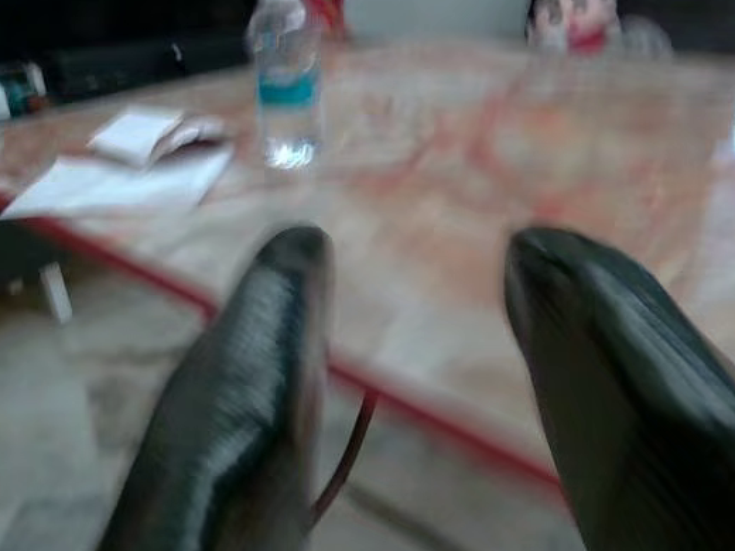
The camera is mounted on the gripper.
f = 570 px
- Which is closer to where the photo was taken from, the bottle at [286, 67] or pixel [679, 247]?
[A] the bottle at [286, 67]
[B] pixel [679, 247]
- [B] pixel [679, 247]
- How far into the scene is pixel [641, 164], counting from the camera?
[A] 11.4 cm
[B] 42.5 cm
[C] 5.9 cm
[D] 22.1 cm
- [B] 42.5 cm
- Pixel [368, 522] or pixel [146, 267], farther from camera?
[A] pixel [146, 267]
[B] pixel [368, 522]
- [B] pixel [368, 522]
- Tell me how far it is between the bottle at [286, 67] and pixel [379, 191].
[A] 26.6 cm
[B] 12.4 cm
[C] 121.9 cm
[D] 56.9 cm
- [B] 12.4 cm
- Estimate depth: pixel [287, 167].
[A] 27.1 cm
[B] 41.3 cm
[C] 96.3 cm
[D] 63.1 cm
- [B] 41.3 cm
